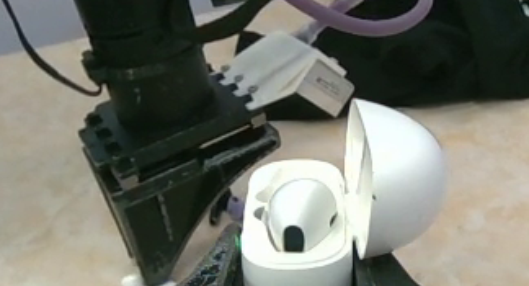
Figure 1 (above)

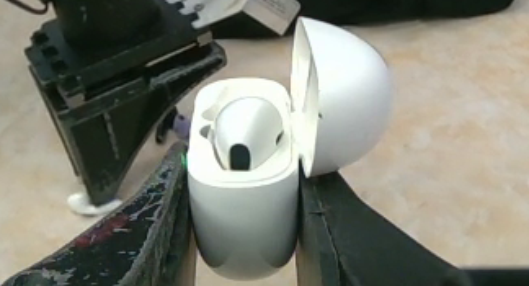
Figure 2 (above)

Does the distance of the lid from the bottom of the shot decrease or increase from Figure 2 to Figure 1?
Decrease
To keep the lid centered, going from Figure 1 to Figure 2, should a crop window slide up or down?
Up
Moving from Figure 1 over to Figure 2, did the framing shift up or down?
Down
